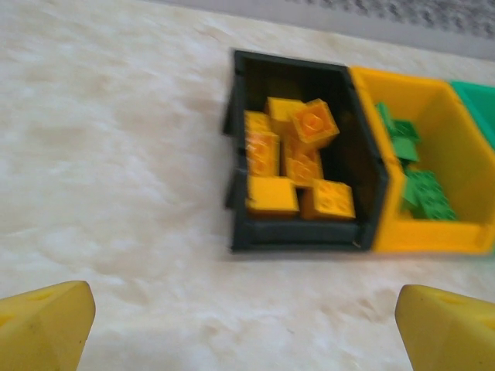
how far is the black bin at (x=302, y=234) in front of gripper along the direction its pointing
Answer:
13.1 centimetres
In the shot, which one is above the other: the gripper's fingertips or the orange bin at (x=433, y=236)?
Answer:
The orange bin at (x=433, y=236)
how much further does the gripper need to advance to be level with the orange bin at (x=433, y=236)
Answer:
14.8 centimetres
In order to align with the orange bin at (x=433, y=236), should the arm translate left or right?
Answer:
Right
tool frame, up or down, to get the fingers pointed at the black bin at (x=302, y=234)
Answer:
Down
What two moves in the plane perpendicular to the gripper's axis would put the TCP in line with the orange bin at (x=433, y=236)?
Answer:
16.4 centimetres right and 8.0 centimetres down
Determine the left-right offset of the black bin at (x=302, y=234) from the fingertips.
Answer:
4.5 centimetres right
